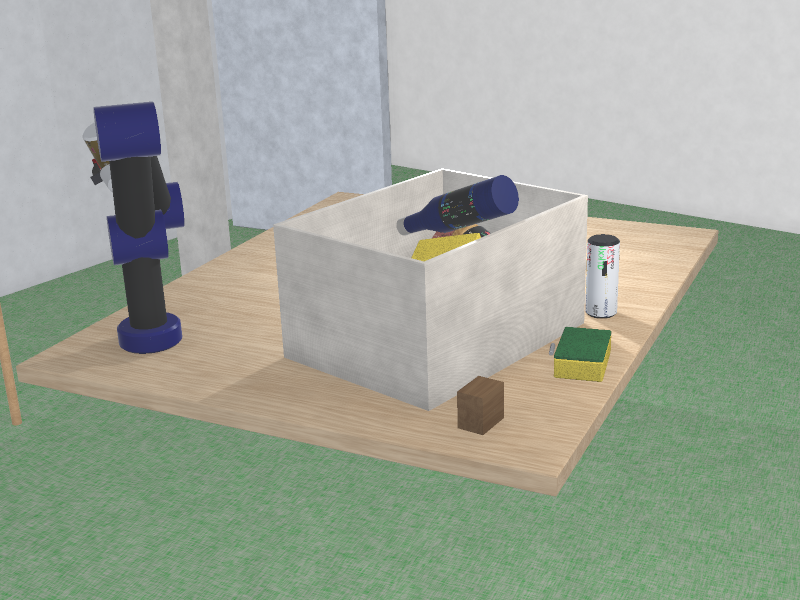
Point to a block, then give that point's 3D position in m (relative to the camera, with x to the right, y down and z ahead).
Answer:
[480, 405], at (0.107, 0.140, 1.439)

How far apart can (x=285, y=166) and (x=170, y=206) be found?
2886mm

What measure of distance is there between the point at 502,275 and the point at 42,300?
9.675 feet

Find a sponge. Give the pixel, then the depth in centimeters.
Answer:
(582, 354), 159.3 centimeters

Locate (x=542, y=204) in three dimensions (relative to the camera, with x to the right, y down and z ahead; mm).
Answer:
(234, -157, 1775)

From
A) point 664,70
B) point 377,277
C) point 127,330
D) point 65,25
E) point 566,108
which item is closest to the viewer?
point 377,277

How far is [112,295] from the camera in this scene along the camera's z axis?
4143mm

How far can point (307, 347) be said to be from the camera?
5.462ft

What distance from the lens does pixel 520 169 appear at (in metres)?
5.334

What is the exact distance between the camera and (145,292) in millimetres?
1726

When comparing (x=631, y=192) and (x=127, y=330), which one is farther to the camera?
(x=631, y=192)

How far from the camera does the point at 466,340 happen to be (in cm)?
155.5

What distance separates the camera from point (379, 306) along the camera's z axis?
1.528 meters

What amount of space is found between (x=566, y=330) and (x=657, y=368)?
1.790 meters

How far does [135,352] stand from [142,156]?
13.33 inches

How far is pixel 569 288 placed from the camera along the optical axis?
1.739 metres

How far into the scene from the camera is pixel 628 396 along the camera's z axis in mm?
3204

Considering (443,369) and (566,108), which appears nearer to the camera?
(443,369)

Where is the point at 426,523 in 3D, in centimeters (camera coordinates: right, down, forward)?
(6.4, 54.0, 261.6)
